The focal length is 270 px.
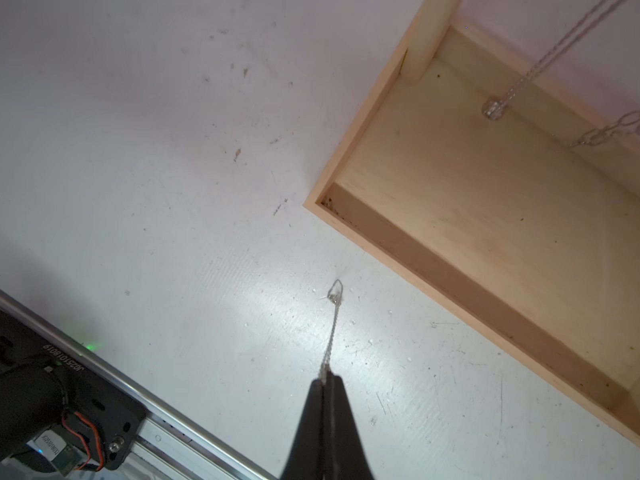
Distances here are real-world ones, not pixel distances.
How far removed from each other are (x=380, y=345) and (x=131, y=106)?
0.298m

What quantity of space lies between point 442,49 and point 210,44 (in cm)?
18.7

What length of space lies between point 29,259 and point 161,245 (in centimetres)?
14.5

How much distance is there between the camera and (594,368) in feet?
0.699

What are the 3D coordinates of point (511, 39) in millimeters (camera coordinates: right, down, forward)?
(146, -141, 198)

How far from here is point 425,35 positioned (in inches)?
6.63

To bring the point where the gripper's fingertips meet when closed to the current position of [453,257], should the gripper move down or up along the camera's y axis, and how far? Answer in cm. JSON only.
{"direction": "up", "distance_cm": 3.7}

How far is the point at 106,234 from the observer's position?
26.3 cm

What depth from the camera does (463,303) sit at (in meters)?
0.222

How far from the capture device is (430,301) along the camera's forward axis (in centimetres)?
22.9

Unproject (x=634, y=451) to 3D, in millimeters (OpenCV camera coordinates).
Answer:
(267, 167, 220)

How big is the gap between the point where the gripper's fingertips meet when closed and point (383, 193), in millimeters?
161

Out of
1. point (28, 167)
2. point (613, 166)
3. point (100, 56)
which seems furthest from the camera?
point (28, 167)

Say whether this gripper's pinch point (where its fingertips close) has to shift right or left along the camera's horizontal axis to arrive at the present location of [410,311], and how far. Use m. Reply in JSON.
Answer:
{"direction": "right", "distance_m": 0.076}

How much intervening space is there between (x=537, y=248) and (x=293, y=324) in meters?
0.213

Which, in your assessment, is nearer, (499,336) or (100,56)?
(499,336)

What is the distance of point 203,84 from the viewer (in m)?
0.233

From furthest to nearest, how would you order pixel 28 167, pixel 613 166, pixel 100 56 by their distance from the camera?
1. pixel 28 167
2. pixel 100 56
3. pixel 613 166

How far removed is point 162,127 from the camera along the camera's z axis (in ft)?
0.798

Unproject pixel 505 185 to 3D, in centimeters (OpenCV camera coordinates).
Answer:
(14.8, -4.1, 20.8)

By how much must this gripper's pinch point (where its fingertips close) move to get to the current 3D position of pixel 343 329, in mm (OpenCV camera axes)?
(18, 25, 147)

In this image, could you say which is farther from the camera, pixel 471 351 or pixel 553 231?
pixel 471 351

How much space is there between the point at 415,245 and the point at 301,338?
0.423 ft

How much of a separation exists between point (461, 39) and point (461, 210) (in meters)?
0.113

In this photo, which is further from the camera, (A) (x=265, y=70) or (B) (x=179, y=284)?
(B) (x=179, y=284)

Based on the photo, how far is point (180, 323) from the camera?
0.263 m

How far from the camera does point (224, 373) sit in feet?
0.862
